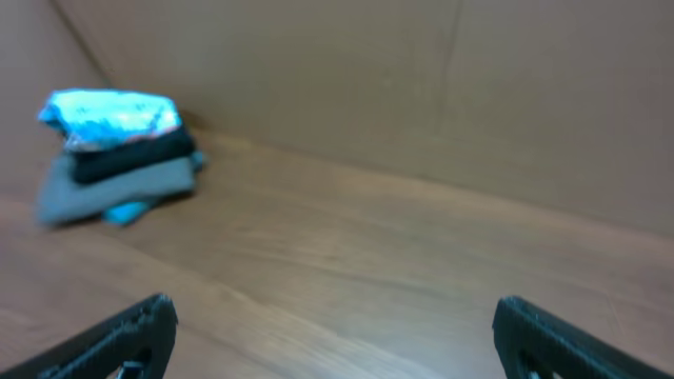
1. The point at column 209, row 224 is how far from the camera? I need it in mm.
About 656 mm.
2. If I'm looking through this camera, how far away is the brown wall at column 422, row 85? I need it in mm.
Roughly 597 mm.
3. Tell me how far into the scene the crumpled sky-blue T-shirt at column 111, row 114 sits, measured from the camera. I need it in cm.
The camera is 63.8 cm from the crumpled sky-blue T-shirt at column 111, row 114.
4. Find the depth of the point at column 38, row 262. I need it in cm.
Depth: 61.0 cm.
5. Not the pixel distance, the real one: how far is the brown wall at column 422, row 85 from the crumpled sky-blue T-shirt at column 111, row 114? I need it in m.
My estimate is 0.578 m.
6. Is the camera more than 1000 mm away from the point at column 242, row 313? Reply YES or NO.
NO.
